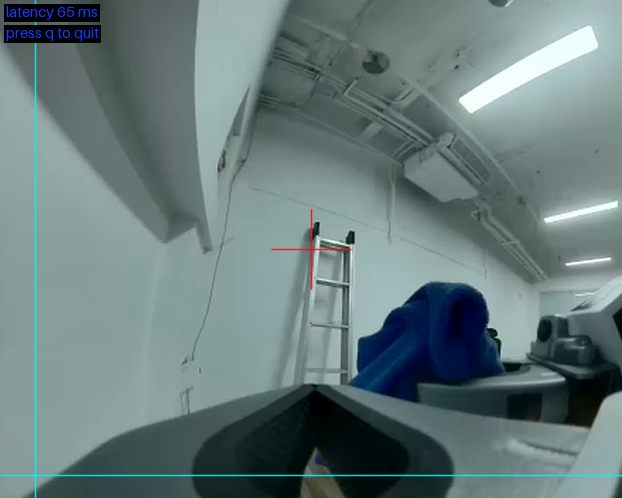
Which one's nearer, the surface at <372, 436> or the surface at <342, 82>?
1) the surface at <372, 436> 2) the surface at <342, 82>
1
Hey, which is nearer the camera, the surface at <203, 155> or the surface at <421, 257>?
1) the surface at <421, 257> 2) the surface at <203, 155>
2
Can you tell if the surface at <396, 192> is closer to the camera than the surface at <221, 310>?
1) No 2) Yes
1
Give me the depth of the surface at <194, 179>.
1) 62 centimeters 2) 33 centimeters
1
